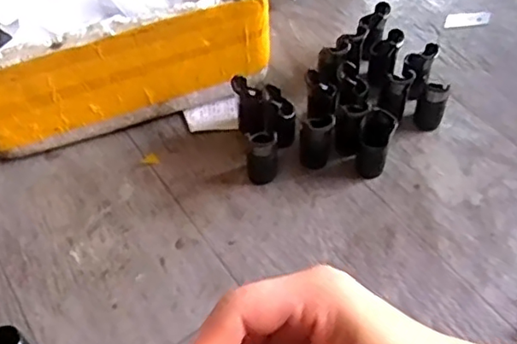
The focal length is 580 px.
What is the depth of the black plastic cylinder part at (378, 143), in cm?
43.5
